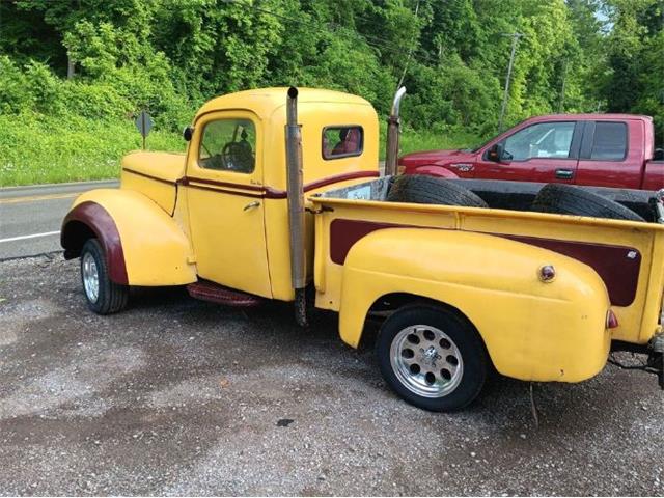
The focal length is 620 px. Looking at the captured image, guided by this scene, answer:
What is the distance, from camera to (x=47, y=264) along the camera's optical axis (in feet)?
23.8

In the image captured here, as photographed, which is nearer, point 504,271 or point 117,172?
point 504,271

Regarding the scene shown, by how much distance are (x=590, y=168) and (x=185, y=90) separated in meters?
22.0

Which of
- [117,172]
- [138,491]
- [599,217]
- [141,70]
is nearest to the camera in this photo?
[138,491]

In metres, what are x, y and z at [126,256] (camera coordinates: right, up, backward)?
(-1.66, -0.06, -5.00)

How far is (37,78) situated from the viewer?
21547 millimetres

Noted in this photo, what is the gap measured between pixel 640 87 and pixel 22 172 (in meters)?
23.7

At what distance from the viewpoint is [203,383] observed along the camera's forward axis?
4.18m

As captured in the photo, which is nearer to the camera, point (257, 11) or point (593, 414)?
point (593, 414)

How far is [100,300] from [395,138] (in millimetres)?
3008

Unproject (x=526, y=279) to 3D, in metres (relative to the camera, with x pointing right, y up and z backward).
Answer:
(1.02, -0.16, -3.25)

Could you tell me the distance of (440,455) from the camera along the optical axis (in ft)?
11.0

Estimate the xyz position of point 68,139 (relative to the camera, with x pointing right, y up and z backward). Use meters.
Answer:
(-8.61, 3.58, -20.23)

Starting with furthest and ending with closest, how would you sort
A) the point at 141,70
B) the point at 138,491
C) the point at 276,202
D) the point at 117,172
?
the point at 141,70
the point at 117,172
the point at 276,202
the point at 138,491

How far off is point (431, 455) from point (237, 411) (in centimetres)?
122

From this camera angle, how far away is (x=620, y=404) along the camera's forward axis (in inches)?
156

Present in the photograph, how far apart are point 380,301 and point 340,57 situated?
3123 centimetres

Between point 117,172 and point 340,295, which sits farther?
point 117,172

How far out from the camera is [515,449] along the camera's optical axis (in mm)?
3414

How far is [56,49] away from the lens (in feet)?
83.8

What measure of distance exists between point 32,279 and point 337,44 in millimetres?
29547

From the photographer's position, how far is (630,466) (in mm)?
3260

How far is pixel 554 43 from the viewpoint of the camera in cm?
5934
